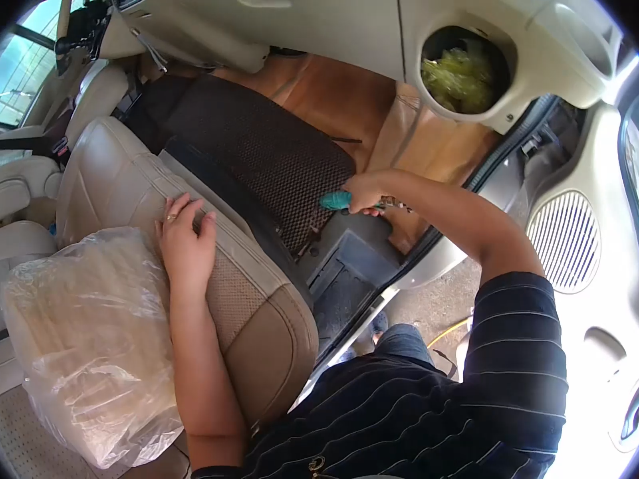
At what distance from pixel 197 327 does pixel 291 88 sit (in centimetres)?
73.2

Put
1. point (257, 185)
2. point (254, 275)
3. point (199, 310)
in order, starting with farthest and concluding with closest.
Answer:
point (257, 185)
point (254, 275)
point (199, 310)

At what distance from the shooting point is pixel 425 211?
0.997 ft

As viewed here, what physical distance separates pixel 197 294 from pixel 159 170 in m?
0.246

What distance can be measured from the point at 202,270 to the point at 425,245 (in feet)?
1.596

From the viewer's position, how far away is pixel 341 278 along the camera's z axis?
32.88 inches

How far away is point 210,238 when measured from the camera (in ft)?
0.879

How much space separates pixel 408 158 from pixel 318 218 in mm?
297

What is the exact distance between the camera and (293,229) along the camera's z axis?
672mm

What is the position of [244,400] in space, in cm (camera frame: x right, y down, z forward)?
(-9.7, 20.8, 25.8)

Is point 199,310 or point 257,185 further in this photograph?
point 257,185

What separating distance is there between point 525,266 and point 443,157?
33.5 centimetres

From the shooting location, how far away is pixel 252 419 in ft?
0.832

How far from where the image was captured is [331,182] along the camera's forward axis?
2.308ft

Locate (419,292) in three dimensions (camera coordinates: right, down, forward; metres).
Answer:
(0.545, 0.282, 1.232)

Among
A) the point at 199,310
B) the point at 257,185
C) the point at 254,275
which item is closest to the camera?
the point at 199,310

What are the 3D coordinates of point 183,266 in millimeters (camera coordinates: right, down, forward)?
(-146, 28, 235)

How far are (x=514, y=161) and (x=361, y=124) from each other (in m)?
0.436

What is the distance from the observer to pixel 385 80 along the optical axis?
660 millimetres

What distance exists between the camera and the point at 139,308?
218mm

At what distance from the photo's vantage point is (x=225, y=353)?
26.7 centimetres
